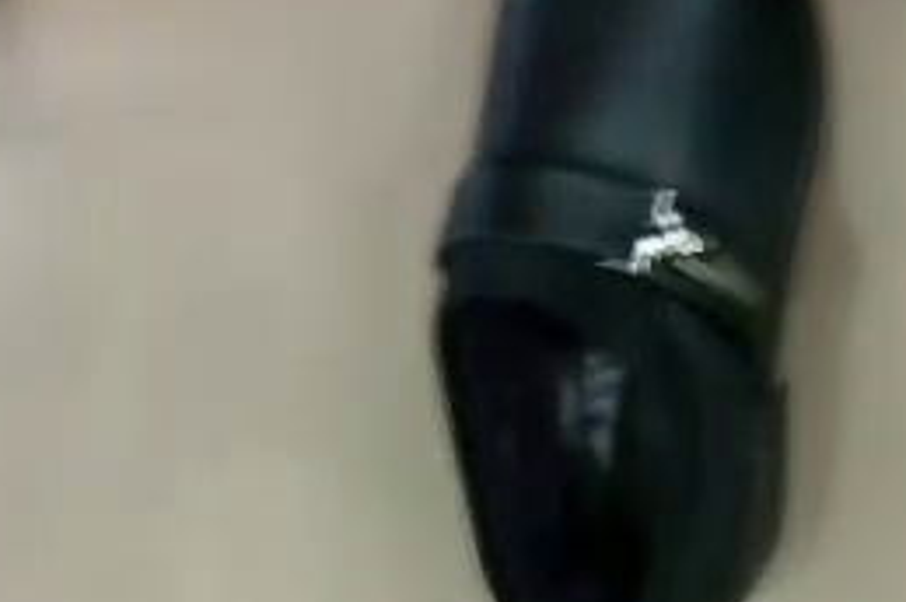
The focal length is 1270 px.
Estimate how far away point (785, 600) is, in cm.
40.4
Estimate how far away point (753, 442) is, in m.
0.341
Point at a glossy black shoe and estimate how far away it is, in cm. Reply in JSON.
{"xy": [631, 194], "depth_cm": 30.8}
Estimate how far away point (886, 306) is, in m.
0.362
